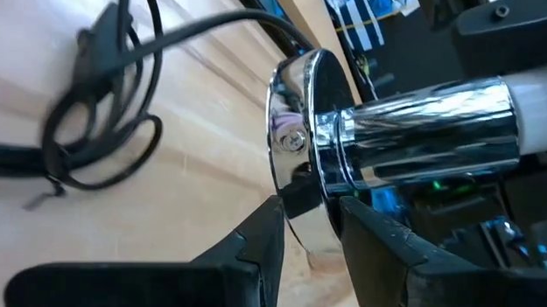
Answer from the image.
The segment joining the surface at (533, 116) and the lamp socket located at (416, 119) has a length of 37 mm.
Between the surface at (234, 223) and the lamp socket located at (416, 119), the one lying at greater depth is the surface at (234, 223).
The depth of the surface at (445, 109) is 104 mm.
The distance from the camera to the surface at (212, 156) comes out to 250 mm.
